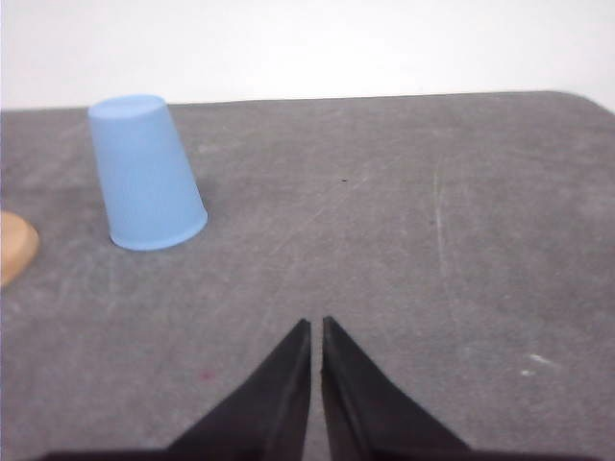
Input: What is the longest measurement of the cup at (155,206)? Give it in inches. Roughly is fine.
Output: 5 in
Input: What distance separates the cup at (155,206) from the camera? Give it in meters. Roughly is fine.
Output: 0.35 m
